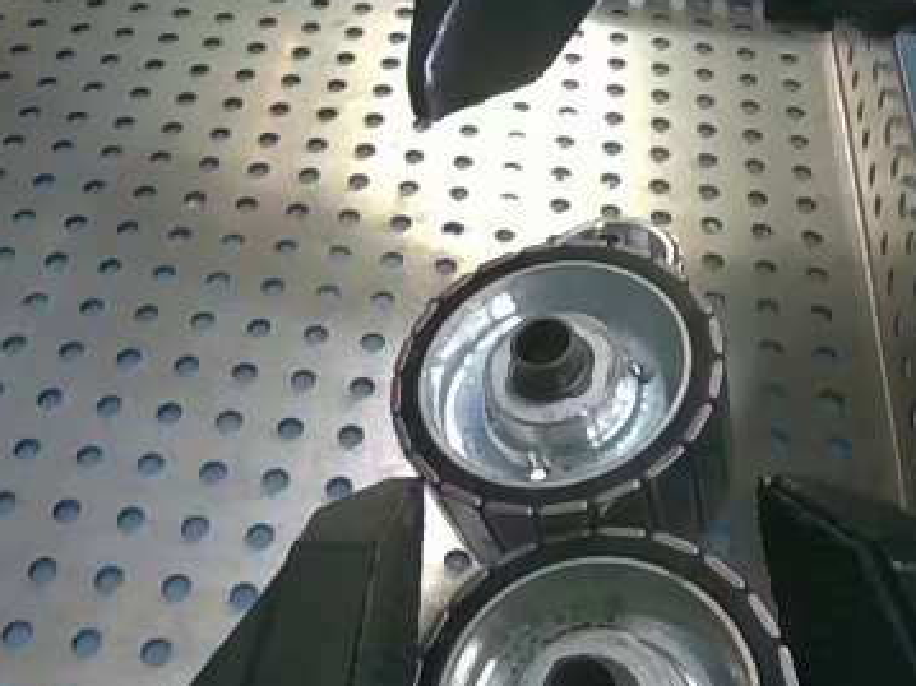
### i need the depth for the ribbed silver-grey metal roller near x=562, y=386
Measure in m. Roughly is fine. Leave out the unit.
0.12

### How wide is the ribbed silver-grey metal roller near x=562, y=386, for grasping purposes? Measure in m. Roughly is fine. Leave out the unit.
0.04

